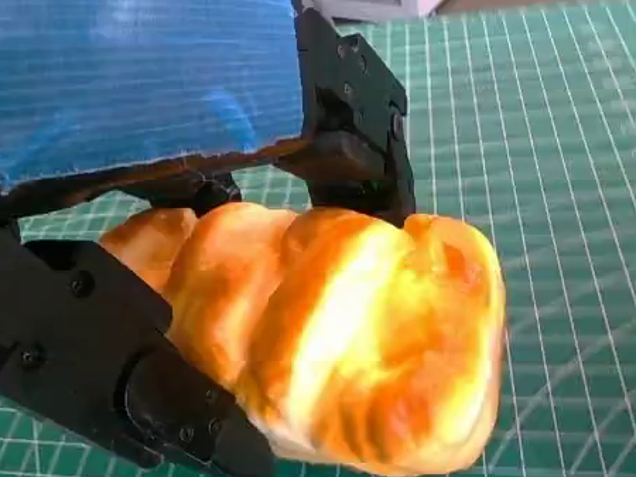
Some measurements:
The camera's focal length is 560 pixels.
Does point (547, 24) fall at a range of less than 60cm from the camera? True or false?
True.
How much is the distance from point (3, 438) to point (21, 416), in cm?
About 0.8cm apart.
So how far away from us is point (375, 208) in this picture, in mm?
Around 134mm.
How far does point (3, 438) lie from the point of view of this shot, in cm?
Roughly 17.2cm.
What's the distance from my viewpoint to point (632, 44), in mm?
Roughly 251mm from the viewpoint.
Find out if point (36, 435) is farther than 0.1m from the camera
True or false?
True.
